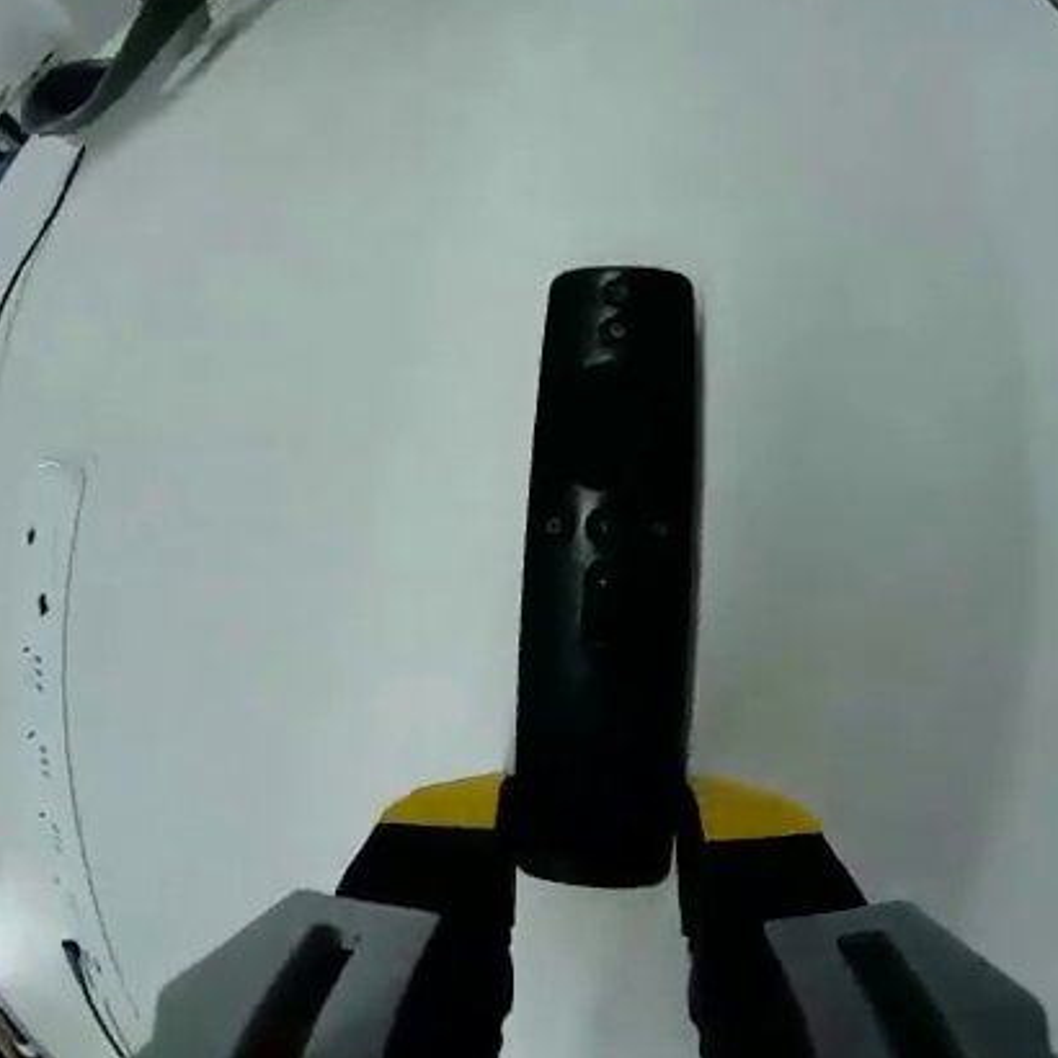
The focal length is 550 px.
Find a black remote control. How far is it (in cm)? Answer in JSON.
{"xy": [594, 801], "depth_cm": 9.8}
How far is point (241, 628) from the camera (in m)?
0.132
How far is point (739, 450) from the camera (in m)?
0.134
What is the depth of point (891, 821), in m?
0.116
